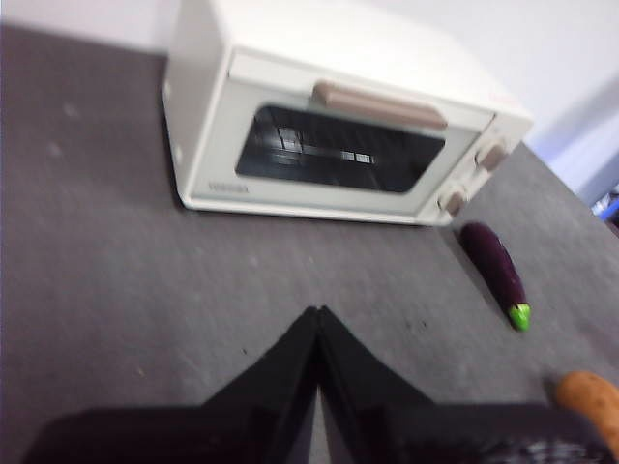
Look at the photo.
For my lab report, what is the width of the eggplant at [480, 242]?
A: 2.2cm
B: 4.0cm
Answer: B
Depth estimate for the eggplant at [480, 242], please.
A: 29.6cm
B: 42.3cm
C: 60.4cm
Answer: C
